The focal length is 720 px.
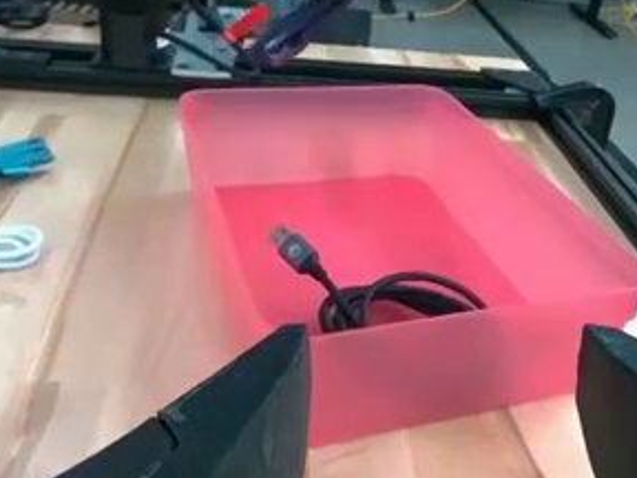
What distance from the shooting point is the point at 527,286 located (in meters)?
0.415

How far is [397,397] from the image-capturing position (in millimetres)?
305

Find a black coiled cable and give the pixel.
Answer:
(368, 297)

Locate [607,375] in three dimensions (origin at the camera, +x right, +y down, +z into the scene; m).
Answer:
(0.038, 0.018, 0.092)

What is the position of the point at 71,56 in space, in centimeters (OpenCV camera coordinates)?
(-21.0, -15.7, 64.8)

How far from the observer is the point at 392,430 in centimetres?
31.9

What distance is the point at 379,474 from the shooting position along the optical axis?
0.981 ft

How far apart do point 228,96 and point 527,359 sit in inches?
10.45

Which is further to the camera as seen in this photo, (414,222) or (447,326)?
(414,222)

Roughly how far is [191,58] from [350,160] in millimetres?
208

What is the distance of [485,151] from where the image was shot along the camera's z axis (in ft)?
1.487

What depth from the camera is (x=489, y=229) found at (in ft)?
1.480

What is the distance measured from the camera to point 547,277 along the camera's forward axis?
1.300ft

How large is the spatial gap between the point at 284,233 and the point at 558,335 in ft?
0.483

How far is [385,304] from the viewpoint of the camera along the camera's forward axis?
390 millimetres

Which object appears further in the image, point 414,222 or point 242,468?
point 414,222

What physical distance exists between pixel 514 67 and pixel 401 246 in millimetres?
379
